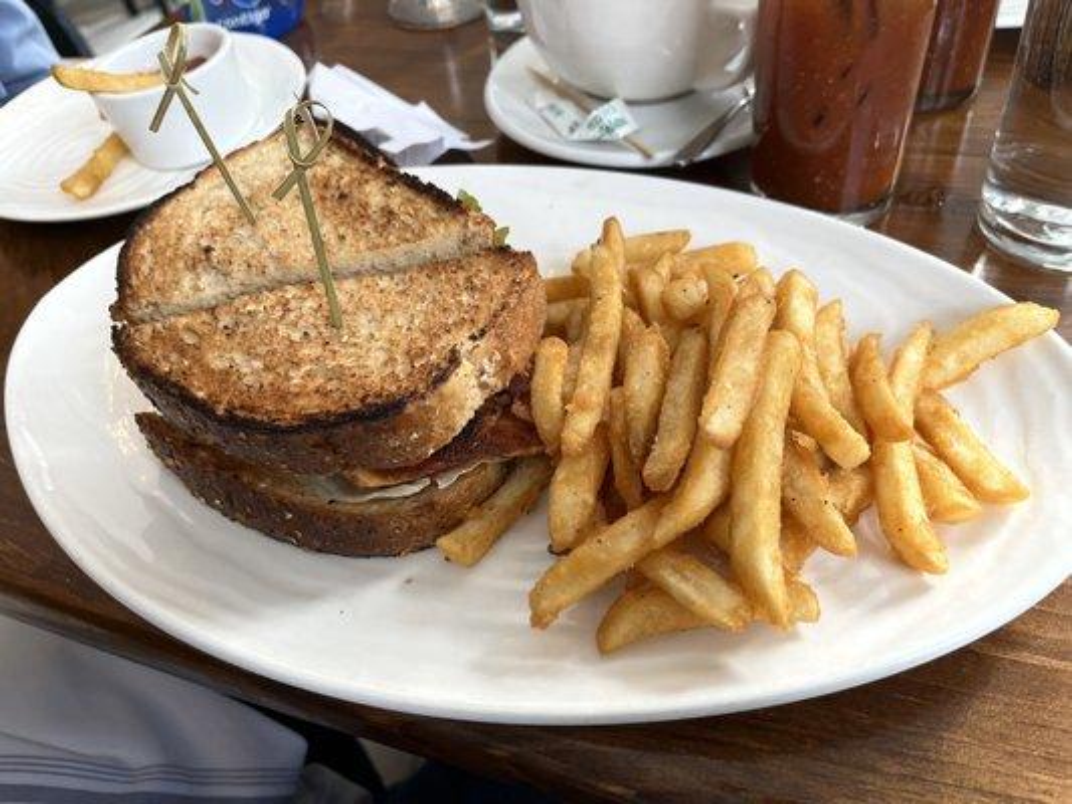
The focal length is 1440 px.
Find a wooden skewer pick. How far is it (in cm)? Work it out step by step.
Location: (304, 185)
Endpoints: (298, 103), (334, 326)
Size in the image = √((334 - 298)² + (326 - 103)²) = 226 px
Physical size ≈ 6.9 cm
Distance = focal length · physical size / size in the image = 1440 · 6.9 / 226 = 44.0 cm
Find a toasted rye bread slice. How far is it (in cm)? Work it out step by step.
Location: (346, 370)
Endpoints: (145, 394), (540, 330)
Size in the image = √((540 - 145)² + (394 - 330)²) = 400 px
Physical size ≈ 13.5 cm
Distance = focal length · physical size / size in the image = 1440 · 13.5 / 400 = 48.6 cm
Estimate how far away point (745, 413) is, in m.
0.432
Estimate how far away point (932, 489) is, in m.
0.444
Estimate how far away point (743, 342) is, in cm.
44.4
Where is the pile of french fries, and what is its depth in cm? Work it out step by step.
Location: (735, 437)
Endpoints: (439, 545), (1054, 322)
Size in the image = √((1054 - 439)² + (545 - 322)²) = 654 px
Physical size ≈ 20.3 cm
Distance = focal length · physical size / size in the image = 1440 · 20.3 / 654 = 44.7 cm
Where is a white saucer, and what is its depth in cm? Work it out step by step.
Location: (648, 117)
Endpoints: (485, 101), (751, 139)
Size in the image = √((751 - 485)² + (139 - 101)²) = 269 px
Physical size ≈ 12.0 cm
Distance = focal length · physical size / size in the image = 1440 · 12.0 / 269 = 64.2 cm
